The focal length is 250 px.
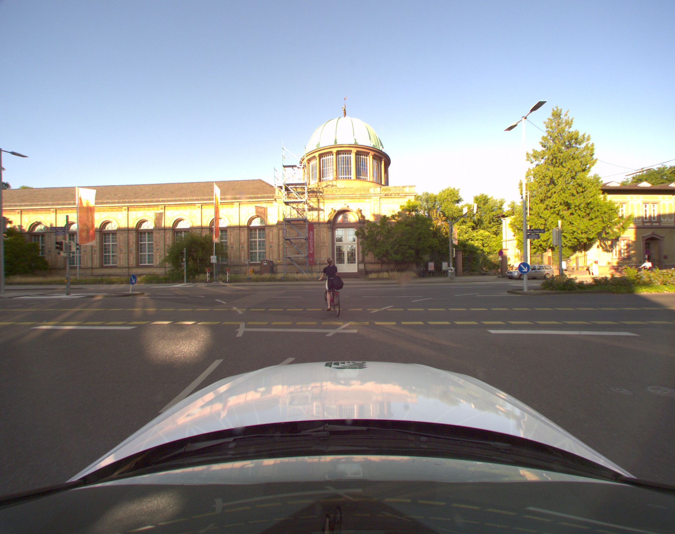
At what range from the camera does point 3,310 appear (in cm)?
989

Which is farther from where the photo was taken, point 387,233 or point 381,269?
point 381,269

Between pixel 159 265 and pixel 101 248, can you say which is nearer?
pixel 159 265

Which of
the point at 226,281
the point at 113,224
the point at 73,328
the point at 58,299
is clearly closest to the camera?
the point at 73,328

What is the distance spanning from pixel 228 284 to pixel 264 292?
10.8 metres

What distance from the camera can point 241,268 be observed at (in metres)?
31.1

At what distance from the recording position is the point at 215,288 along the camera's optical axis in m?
20.2

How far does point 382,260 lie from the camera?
29.6 metres

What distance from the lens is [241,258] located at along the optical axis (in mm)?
31127

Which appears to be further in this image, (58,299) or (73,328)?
(58,299)

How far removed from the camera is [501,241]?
55.6m

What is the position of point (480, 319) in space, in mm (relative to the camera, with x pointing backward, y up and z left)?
(-6929, -1450, -3803)

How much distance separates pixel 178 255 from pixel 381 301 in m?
25.1

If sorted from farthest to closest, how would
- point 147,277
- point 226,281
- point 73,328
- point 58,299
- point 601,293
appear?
point 147,277 > point 226,281 > point 58,299 > point 601,293 > point 73,328

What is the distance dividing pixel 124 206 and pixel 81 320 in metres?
32.8

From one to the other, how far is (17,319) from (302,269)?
22.4 metres

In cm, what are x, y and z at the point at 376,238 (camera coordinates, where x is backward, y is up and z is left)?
(-2963, 308, -409)

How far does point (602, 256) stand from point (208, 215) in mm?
48574

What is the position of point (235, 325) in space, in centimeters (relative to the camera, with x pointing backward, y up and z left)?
(-664, -156, 281)

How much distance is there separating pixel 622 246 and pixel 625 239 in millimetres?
1067

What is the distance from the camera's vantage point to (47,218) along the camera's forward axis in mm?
33041

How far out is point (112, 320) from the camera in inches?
301

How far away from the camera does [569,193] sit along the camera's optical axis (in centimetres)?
2829
